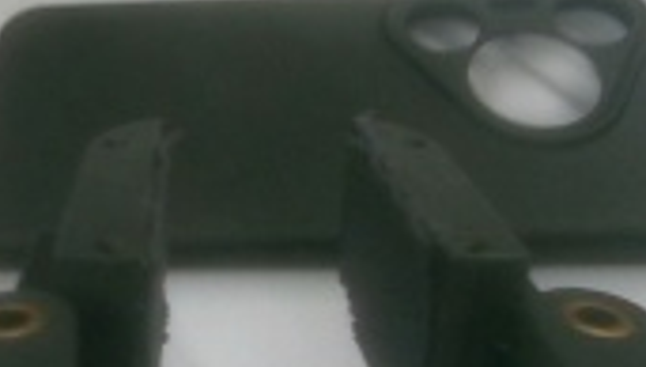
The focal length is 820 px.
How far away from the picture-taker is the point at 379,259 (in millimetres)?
87

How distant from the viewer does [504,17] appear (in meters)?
0.207

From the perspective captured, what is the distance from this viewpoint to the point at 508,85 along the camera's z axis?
0.683 ft

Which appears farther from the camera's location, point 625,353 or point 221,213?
point 221,213

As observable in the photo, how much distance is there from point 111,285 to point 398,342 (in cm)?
2.8

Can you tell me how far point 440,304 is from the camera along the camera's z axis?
7.6cm

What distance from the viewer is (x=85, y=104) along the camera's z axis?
0.190 metres

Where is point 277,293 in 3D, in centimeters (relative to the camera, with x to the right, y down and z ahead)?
(-1.0, 2.3, 17.4)

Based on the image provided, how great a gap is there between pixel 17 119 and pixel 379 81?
8.6 cm

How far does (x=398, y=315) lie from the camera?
0.082 m

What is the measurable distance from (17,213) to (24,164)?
0.013 metres

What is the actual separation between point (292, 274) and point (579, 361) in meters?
0.111

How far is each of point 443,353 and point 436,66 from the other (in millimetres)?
128

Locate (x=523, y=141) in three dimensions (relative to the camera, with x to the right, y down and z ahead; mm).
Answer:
(42, -9, 185)

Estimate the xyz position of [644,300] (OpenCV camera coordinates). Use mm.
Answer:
(62, 23, 177)

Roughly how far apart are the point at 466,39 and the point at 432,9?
0.037ft

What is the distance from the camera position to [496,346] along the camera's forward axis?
7.7 cm

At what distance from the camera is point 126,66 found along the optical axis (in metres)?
0.197

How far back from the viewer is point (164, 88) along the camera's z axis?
0.635ft
